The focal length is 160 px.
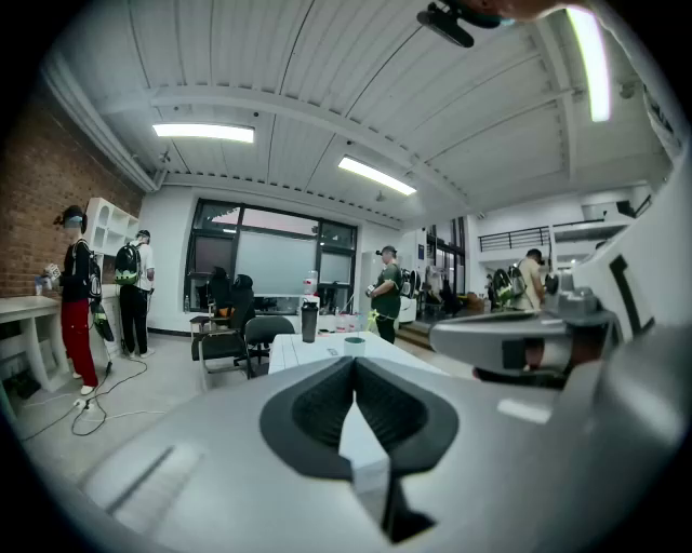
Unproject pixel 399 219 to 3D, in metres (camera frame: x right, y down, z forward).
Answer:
(1.287, -1.468, 4.030)

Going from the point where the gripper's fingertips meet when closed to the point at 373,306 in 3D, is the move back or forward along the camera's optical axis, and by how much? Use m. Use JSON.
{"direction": "forward", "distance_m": 2.043}

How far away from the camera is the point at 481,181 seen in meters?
2.01

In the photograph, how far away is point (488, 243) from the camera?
4.08 meters

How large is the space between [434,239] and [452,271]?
119.0 cm

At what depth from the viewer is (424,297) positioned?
397.4cm

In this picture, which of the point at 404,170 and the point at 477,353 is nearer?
the point at 477,353

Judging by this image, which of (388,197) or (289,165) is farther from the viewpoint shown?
(388,197)

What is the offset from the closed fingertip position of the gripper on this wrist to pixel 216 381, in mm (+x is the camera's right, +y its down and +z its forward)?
(-1368, 1032, 1098)

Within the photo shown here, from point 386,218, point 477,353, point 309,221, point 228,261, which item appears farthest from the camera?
point 386,218

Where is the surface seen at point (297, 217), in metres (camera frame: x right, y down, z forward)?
(-1.125, -1.258, 3.307)

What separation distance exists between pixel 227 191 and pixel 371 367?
349.9 centimetres

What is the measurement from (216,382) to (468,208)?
4.54 metres

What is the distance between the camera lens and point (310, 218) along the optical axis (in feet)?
11.22

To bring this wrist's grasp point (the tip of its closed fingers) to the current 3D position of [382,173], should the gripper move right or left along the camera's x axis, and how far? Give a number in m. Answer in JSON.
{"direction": "right", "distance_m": 0.392}

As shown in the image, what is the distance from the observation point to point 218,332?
1134 mm

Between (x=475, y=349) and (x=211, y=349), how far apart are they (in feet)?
5.49

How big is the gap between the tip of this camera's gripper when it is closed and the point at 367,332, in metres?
1.00

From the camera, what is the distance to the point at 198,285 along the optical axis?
2.37 meters

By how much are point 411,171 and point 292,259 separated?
8.788 feet

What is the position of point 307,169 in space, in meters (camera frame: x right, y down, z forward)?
(-0.674, -1.698, 2.268)

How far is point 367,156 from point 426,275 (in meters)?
3.67

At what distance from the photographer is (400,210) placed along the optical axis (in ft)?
11.44

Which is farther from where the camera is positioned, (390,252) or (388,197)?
(388,197)

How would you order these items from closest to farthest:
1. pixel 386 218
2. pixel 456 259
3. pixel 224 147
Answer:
pixel 224 147 < pixel 386 218 < pixel 456 259

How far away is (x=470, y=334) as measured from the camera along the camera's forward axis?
0.09 m

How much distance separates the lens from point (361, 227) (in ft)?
12.04
